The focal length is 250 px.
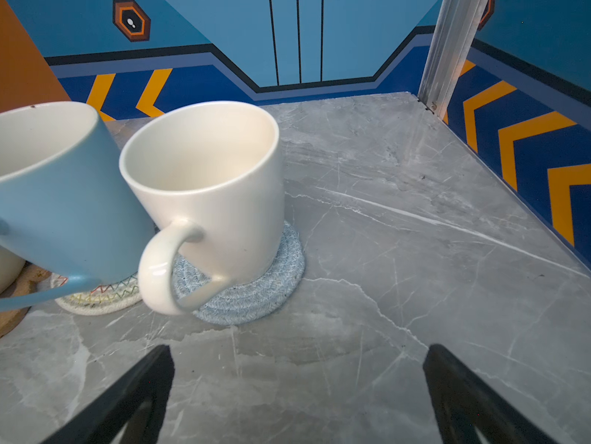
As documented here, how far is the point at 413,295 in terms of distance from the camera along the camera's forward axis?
0.611 ft

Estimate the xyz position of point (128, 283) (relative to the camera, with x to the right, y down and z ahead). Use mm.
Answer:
(-131, 45, 201)

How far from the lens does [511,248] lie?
207 millimetres

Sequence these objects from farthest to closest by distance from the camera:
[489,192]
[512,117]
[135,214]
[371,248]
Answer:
[512,117], [489,192], [371,248], [135,214]

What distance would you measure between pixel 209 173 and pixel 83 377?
148 millimetres

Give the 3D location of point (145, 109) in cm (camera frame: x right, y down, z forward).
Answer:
(-24.7, -17.5, 41.4)

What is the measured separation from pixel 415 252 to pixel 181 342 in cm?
19.1

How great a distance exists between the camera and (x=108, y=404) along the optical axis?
6.9 centimetres

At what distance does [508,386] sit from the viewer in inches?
5.82

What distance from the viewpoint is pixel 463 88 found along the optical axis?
1.239 ft

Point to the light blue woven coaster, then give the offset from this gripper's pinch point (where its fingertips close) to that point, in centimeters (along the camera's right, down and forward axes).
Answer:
(259, 296), offset (-2.8, 0.3, 9.0)

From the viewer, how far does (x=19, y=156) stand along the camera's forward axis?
0.556 ft

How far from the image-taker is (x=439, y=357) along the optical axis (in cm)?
8.5

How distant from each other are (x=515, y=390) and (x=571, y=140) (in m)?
0.249

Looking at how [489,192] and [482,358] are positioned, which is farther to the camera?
[489,192]

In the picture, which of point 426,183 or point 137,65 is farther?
point 137,65

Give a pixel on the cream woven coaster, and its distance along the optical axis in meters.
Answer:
[102, 302], 0.192 meters

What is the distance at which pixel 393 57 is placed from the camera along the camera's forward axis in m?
0.396

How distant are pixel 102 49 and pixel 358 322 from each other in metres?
0.464
